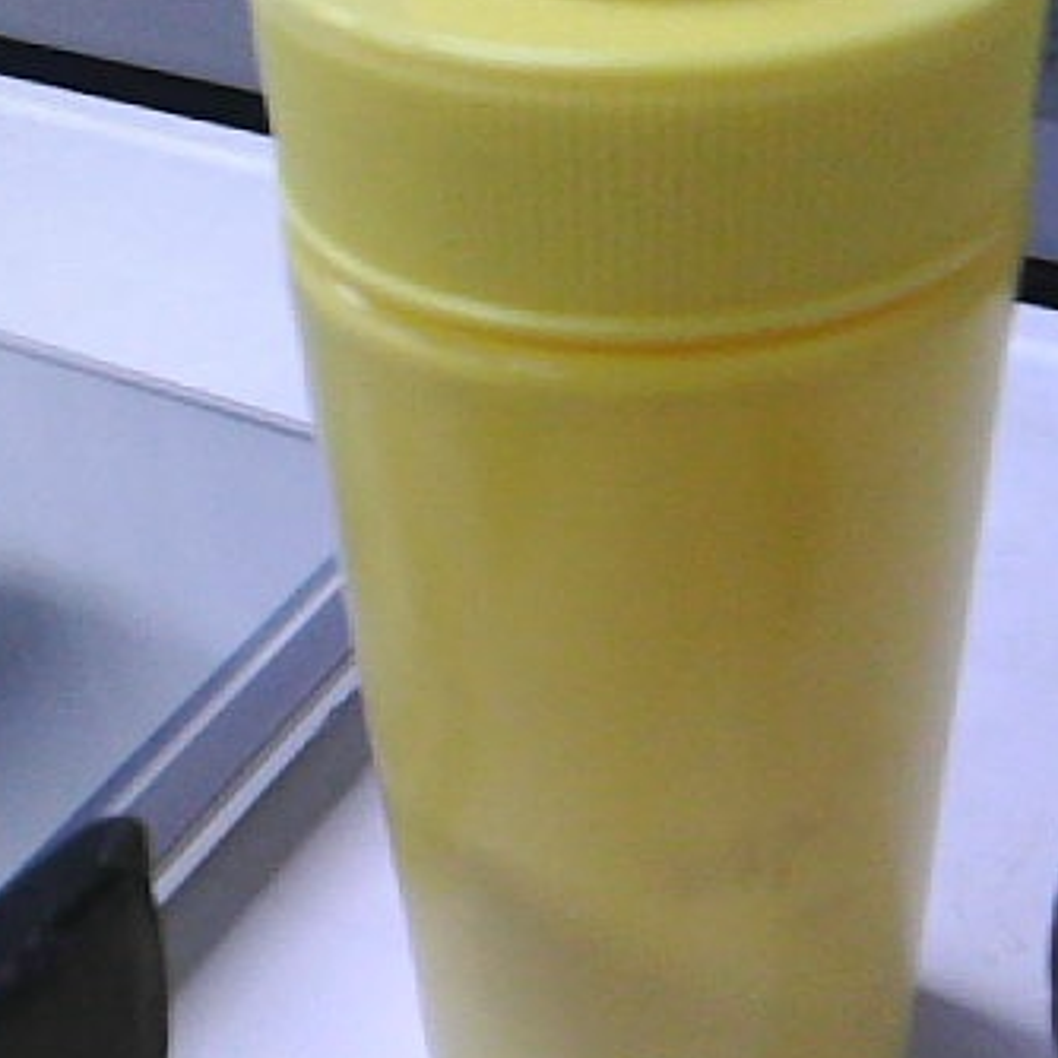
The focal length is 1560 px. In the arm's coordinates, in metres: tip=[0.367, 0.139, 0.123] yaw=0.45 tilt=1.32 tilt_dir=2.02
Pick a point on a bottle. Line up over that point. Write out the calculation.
Bottle: pixel (654, 64)
Going straight down, the gripper lands: below the image
Gap right in the image: about 0.004 m
Gap up in the image: about 0.018 m
Image right, in the arm's axes = (cos(yaw), sin(yaw)) = (cos(0.45), sin(0.45)) = (0.900, 0.435)
Image up, in the arm's axes = (-sin(yaw), cos(yaw)) = (-0.435, 0.900)
Move = gap right * image right + gap up * image up = 0.004 * (0.900, 0.435) + 0.018 * (-0.435, 0.900) = (-0.004, 0.018) m
New position = tip + move = (0.367, 0.139) + (-0.004, 0.018) = (0.363, 0.157) m
Length of the move = sqrt((-0.004)^2 + 0.018^2) = 0.018 m
Lined up already (within 0.02 m)? 0.018 < 0.02, so yes
